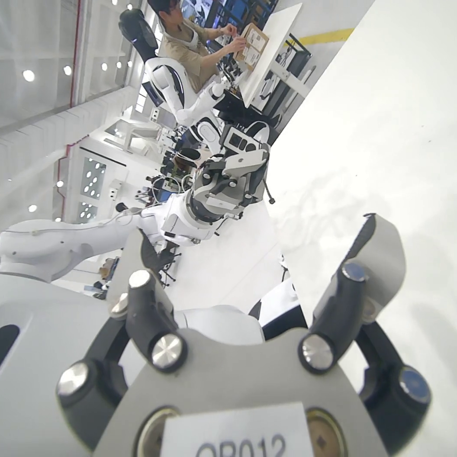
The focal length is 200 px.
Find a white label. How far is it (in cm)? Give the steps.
Position in the image: (268, 430)
Edge pixels: (164, 429), (307, 429)
Apparent size = 307 - 164 = 143 px
True size ≈ 3.2 cm
Distance = focal length · true size / apparent size = 200 · 3.2 / 143 = 4.5 cm
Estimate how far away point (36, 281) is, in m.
0.343
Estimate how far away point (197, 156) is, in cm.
269.6
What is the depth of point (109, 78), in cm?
476.4
